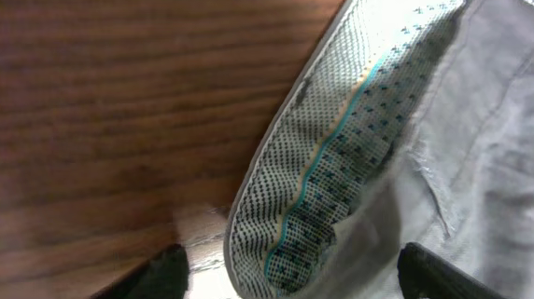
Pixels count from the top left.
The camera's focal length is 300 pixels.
Query: depth of the turned-up waistband located at (x=319, y=170)
Use a full sentence.
Result: The estimated depth of the turned-up waistband located at (x=319, y=170) from the camera is 0.117 m.
Query: Measure how far the turned-up waistband located at (x=319, y=170) sits above or below the gripper's centerline in the wrist view. Use a full sentence.
Result: In the tool frame, the up-or-down offset from the tool line to the turned-up waistband located at (x=319, y=170) is 0.014 m up.
